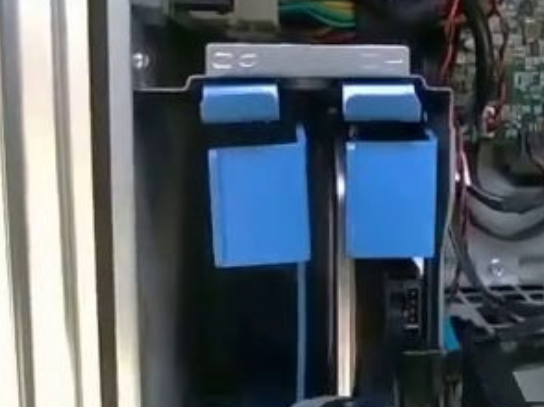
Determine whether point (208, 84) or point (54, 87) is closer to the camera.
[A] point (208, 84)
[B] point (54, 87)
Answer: A
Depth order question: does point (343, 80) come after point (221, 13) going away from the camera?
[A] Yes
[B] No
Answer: B
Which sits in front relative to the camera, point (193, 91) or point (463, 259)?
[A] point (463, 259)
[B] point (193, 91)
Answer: B
